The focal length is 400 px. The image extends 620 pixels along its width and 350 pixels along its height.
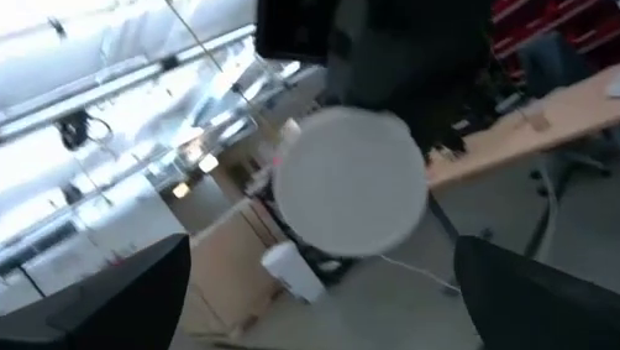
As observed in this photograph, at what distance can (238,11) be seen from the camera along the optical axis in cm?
460.4

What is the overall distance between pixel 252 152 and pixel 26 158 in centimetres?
257.3

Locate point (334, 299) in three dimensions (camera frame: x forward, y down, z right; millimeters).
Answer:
(3759, 1180, 225)

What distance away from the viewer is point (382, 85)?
0.388 ft

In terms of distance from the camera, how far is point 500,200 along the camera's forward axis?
3.452 meters

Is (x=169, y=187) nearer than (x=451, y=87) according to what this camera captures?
No

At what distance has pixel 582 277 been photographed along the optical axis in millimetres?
2104

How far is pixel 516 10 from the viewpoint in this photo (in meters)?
4.173

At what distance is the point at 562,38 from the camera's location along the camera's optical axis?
306.1 centimetres

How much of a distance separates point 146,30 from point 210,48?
859 millimetres

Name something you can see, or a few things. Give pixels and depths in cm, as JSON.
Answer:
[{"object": "round white cap", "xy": [350, 182], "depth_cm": 11.6}]

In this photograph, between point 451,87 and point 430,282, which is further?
point 430,282

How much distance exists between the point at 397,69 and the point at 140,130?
5.396m

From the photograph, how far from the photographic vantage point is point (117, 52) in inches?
149.36

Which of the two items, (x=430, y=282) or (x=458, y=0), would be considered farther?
(x=430, y=282)

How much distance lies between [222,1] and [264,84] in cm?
126.8

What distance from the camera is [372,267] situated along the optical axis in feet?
12.650

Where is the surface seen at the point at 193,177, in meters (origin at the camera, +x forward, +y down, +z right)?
(5.167, 0.033, -1.525)
